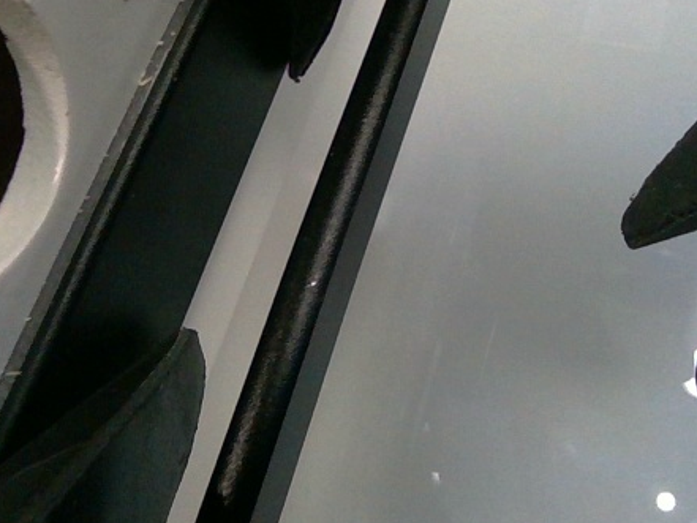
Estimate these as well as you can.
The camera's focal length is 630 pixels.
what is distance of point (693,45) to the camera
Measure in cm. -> 26.7 cm.
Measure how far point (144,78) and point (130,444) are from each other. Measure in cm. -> 5.1 cm.
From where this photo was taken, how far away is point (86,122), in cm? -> 8.5 cm.
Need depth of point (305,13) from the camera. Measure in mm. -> 116 mm.
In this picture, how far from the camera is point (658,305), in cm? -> 23.6 cm.
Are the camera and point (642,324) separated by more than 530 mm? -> No.
